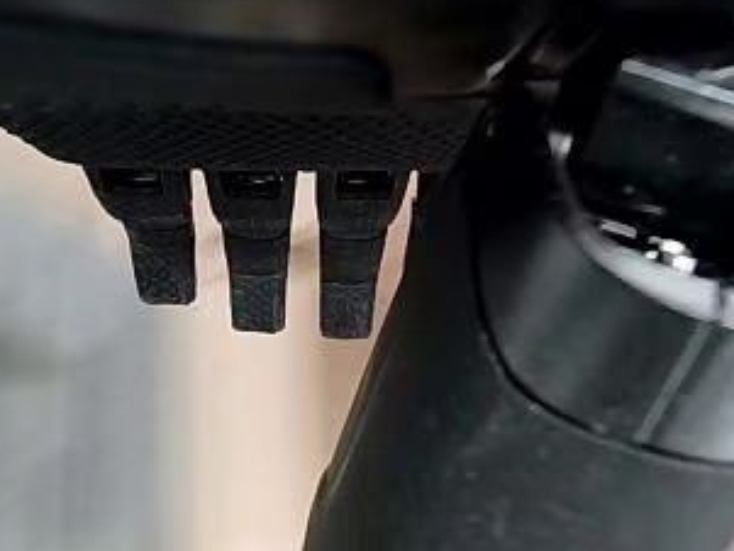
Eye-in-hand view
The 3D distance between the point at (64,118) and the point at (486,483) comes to 0.056 metres.
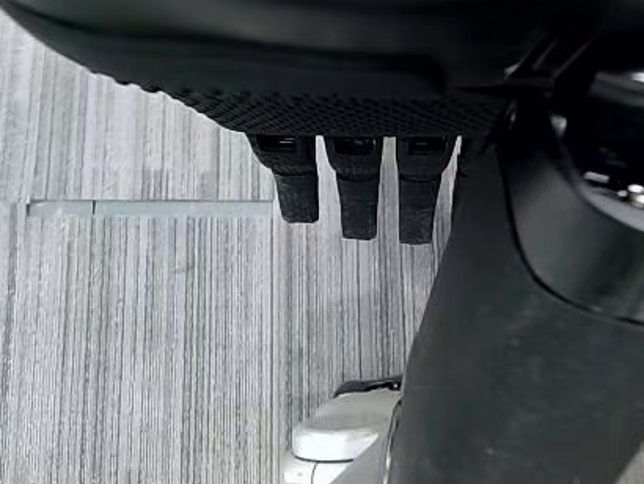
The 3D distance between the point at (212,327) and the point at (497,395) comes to 0.663 metres.
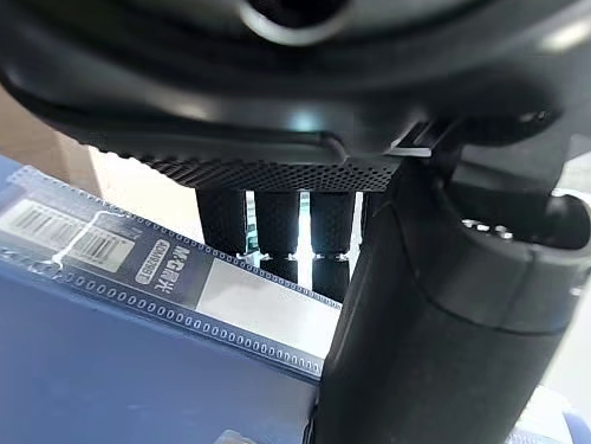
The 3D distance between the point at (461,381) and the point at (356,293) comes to 0.024 metres.
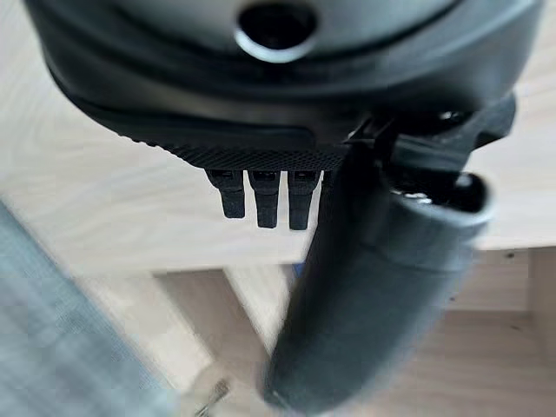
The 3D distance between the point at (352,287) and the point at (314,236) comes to 0.017 metres.
